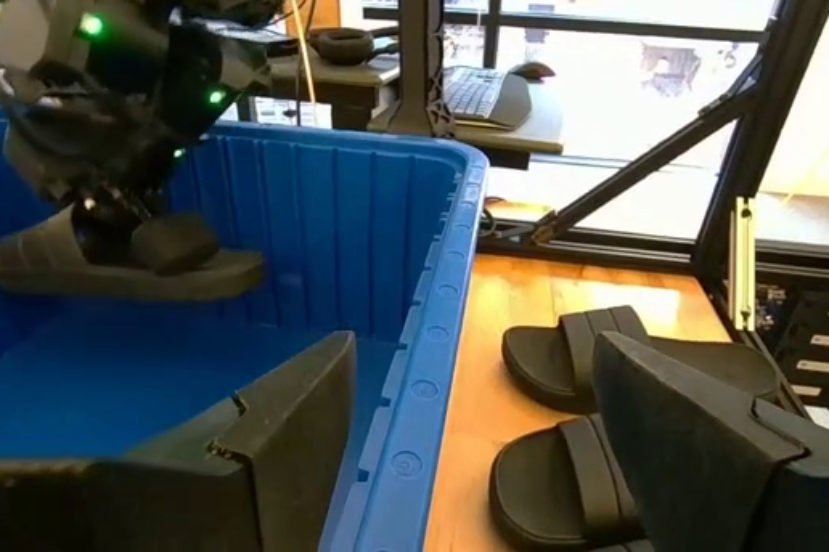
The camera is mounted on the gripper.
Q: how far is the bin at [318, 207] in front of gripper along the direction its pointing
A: Close to 27.5 centimeters.
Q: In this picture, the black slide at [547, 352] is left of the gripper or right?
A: That's right.
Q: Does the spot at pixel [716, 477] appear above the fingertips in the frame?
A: No.
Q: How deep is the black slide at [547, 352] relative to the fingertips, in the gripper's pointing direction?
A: Estimated 34.5 centimeters.
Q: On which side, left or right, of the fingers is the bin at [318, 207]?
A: Going by the photo, left.
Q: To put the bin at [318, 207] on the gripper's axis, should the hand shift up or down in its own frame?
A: It's down in the gripper's frame.
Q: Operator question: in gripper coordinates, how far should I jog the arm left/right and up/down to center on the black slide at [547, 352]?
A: Shift 10.5 centimeters right and 19.0 centimeters down.
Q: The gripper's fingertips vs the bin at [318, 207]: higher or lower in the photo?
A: The gripper's fingertips are lower in the photo.
